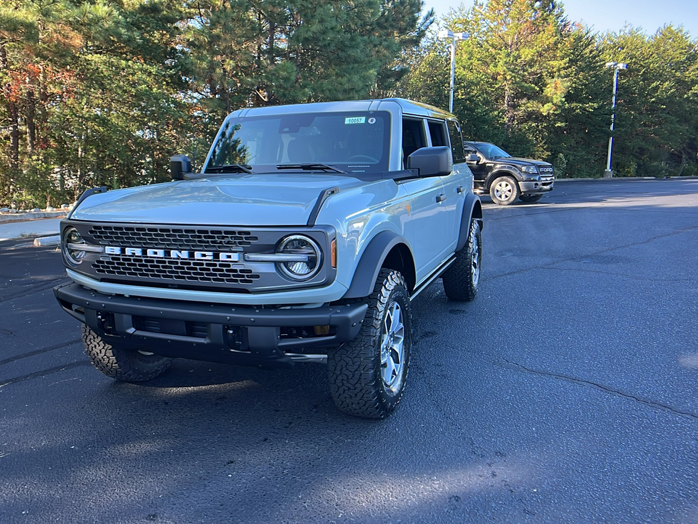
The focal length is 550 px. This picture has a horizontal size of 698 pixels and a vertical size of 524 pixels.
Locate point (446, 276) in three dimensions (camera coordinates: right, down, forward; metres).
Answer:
(1.04, 0.16, 5.94)

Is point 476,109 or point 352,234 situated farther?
point 476,109

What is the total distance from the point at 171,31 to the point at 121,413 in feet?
52.5

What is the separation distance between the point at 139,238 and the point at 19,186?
15.1 m

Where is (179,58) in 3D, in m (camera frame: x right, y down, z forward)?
(-5.21, -6.24, 16.88)

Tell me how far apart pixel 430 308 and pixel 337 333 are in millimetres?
3212

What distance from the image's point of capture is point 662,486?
105 inches

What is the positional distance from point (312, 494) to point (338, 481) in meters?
0.17

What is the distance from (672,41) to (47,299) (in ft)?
198

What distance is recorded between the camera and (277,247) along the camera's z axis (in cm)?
279

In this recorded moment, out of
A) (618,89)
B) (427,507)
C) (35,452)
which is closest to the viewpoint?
(427,507)

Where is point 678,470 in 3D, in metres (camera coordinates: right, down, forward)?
(1.66, 1.05, 2.81)

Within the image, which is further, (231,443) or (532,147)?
(532,147)

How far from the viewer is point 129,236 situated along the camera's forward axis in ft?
10.0

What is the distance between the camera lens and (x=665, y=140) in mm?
45599

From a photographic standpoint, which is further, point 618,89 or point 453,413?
point 618,89

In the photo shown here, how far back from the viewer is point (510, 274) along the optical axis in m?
7.52

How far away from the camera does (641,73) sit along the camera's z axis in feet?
146

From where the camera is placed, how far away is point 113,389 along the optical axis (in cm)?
380

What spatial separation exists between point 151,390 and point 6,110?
1670 centimetres

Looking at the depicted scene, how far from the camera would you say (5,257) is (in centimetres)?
872

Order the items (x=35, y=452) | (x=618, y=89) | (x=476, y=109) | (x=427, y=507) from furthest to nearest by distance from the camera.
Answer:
1. (x=618, y=89)
2. (x=476, y=109)
3. (x=35, y=452)
4. (x=427, y=507)

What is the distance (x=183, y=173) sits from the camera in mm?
4651
